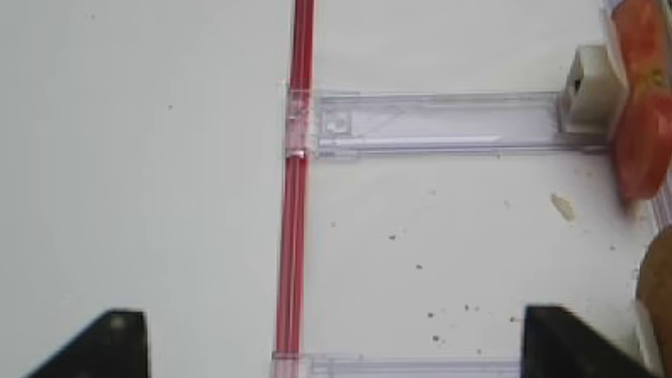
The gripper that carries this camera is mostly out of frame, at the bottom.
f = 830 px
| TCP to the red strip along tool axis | 22.7 cm |
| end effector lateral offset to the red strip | 1.6 cm to the left |
